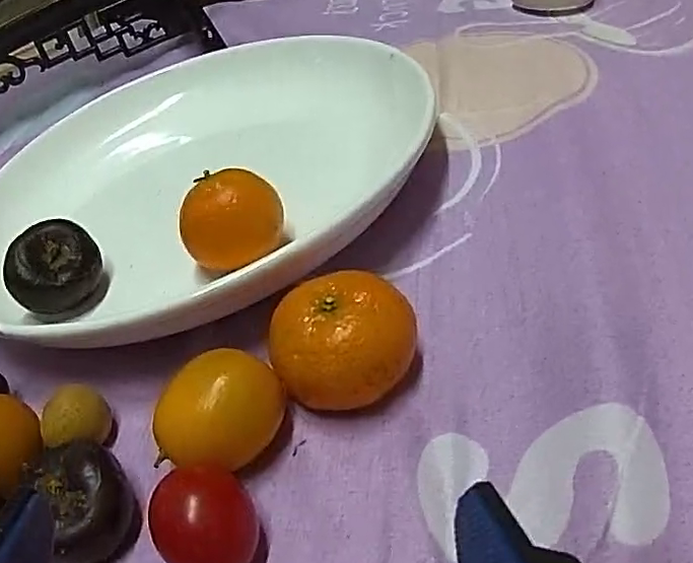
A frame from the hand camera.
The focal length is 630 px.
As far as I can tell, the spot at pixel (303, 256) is 20.8 cm from the camera.
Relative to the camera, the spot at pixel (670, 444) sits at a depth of 15.0 cm.
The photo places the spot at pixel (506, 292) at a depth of 21.2 cm.
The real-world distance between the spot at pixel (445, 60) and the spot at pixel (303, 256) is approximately 22.6 cm.
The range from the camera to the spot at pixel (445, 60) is 37.4 cm.
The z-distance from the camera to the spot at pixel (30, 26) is 48.1 cm.
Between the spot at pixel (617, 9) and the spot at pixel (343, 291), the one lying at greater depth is the spot at pixel (617, 9).
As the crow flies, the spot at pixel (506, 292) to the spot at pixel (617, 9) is 30.1 cm.
